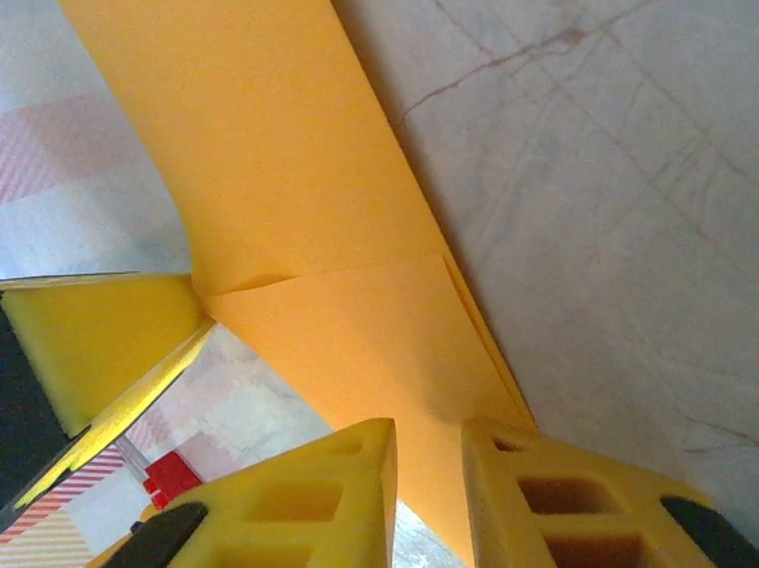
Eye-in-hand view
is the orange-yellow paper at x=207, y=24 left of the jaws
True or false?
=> true
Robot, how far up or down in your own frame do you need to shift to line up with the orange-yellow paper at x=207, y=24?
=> 6.7 centimetres up
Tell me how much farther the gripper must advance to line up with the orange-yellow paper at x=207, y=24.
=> 3.3 centimetres
